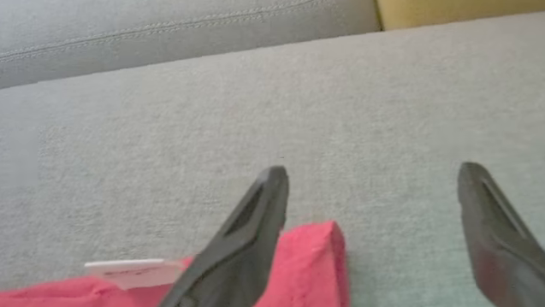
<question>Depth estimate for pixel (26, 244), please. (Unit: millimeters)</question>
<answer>About 225mm from the camera.</answer>
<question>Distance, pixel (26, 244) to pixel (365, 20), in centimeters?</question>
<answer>It comes to 39.7cm.</answer>
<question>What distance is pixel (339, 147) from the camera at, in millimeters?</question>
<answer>Its depth is about 220mm.</answer>
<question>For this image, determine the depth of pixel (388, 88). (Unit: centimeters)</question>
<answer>I'd estimate 25.0cm.</answer>
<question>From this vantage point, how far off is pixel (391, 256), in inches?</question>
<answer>About 6.6in.</answer>
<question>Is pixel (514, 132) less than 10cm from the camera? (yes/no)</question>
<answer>no</answer>
